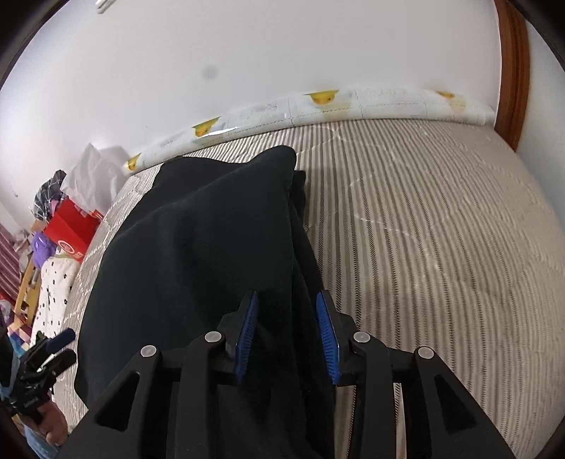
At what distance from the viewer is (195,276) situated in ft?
0.480

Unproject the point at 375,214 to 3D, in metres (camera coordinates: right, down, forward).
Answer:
(0.093, -0.028, 0.212)

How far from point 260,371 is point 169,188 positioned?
26.1cm

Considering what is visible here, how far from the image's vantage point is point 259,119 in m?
0.359

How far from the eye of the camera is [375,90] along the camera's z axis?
0.303 meters

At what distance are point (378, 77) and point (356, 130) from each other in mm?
142

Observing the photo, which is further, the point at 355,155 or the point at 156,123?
the point at 156,123

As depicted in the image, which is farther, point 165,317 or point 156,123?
point 156,123

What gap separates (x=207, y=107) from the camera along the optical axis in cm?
38.7

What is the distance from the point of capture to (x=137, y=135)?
440 mm

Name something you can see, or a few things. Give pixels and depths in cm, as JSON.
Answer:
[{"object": "garment", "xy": [198, 254], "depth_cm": 15.6}]

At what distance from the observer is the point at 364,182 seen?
24.1cm

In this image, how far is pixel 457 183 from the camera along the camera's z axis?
8.06 inches

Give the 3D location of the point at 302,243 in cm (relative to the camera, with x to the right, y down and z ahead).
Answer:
(1.4, 0.1, 17.7)

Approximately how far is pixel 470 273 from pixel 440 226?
5.9cm

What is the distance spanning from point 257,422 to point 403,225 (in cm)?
20.8

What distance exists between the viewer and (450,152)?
237 mm

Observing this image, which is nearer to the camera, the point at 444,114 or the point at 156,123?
the point at 444,114
